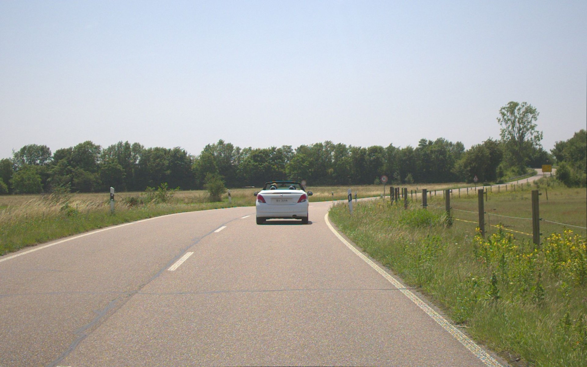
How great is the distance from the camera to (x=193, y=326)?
10.4 metres

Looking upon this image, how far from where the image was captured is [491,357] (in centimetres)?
868

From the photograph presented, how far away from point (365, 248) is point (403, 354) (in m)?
12.8

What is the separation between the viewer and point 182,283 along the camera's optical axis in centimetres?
1451

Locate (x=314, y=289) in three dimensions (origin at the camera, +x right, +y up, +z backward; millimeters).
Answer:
(300, -1428, -13766)

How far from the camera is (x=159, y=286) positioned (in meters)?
13.9

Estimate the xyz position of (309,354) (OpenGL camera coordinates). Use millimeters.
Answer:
(152, -1441, -8723)

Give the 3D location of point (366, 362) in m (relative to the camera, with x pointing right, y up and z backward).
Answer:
(0.60, -1.45, -8.40)

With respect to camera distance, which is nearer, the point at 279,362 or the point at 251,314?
the point at 279,362

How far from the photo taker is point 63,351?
8.90 meters

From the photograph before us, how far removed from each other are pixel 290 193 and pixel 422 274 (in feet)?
60.2

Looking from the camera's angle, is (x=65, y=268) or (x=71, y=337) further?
(x=65, y=268)

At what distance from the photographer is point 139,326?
34.0ft

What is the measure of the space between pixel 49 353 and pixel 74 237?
1630 cm

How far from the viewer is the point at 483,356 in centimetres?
874

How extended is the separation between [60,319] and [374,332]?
132 inches

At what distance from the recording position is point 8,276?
15.7m

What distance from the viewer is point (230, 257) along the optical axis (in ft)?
62.4

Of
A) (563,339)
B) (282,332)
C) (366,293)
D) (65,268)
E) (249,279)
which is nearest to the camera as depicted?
(563,339)

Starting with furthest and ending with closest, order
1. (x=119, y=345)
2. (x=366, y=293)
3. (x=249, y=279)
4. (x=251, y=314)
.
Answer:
(x=249, y=279) > (x=366, y=293) > (x=251, y=314) > (x=119, y=345)

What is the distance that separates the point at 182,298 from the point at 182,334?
112 inches

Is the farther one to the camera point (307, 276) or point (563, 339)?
point (307, 276)

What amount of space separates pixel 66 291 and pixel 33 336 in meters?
3.92
